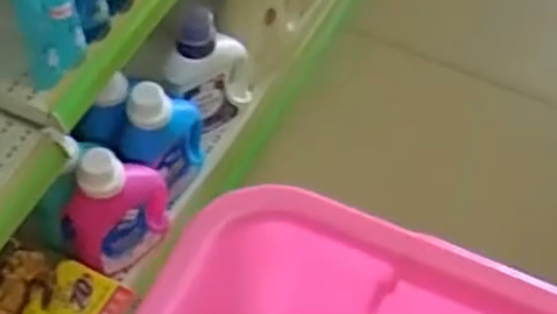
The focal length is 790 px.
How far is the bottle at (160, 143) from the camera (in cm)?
111.8
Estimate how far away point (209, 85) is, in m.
1.15
